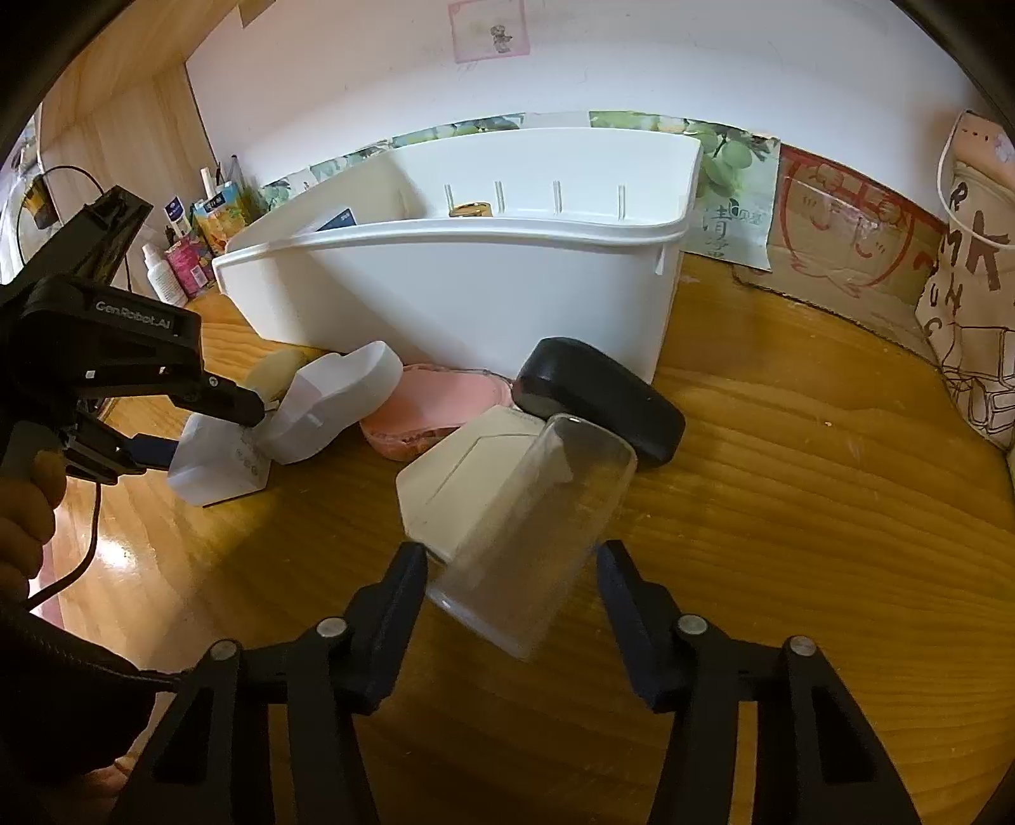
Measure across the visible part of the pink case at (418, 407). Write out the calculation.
Real size ≈ 5.9 cm
Opposite edges: (365, 438), (482, 371)
Size in the image = sqrt((482 - 365)^2 + (438 - 371)^2) = 135 px
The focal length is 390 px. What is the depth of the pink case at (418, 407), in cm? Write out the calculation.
Depth = focal length * real size / size in the image = 390 * 5.9 / 135 = 17.0 cm
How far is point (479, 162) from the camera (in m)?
0.300
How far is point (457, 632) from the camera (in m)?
0.121
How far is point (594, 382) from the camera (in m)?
0.122
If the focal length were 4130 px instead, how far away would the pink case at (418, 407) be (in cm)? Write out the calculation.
Depth = focal length * real size / size in the image = 4130 * 5.9 / 135 = 180.5 cm
